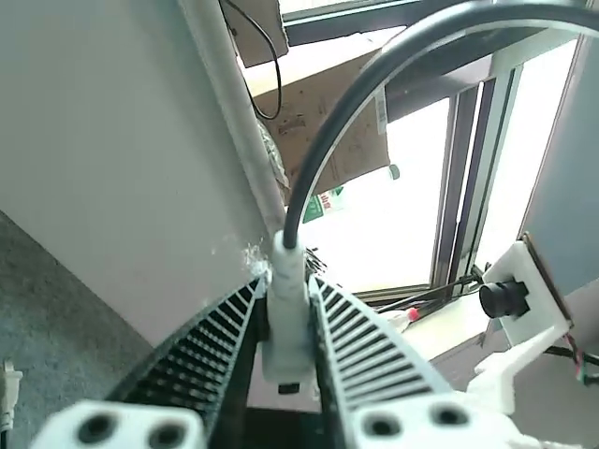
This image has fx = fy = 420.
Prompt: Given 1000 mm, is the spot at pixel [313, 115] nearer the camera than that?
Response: Yes.

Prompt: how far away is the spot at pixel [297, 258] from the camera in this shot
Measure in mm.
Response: 117 mm.

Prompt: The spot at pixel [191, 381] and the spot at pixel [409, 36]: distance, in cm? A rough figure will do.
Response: 9 cm.

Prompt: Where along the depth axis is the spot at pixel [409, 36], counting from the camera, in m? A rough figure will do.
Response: 0.09 m.

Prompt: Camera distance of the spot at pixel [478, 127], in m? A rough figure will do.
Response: 0.98 m.

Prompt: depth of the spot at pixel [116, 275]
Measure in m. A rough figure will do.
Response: 0.52 m.

